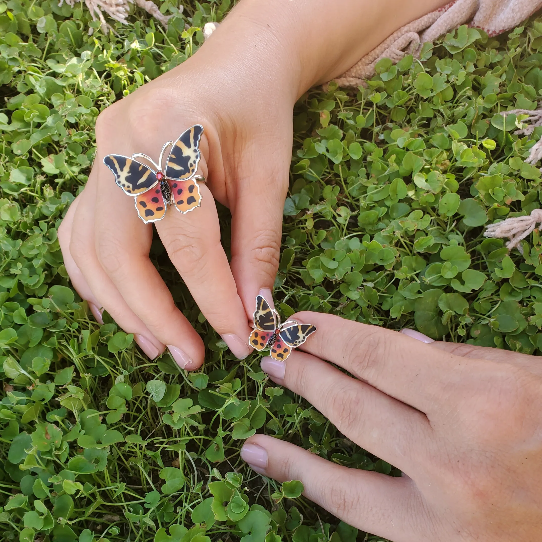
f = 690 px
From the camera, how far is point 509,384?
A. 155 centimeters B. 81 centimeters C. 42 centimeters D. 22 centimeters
D.
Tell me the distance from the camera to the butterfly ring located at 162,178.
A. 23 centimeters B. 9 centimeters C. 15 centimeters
A.
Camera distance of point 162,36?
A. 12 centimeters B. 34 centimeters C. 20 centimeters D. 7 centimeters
B.
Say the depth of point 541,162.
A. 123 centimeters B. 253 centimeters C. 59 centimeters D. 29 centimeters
D.
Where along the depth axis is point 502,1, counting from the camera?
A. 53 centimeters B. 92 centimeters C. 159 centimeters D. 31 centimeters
D.
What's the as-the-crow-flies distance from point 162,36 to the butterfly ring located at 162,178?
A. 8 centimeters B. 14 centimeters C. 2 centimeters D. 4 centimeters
B.
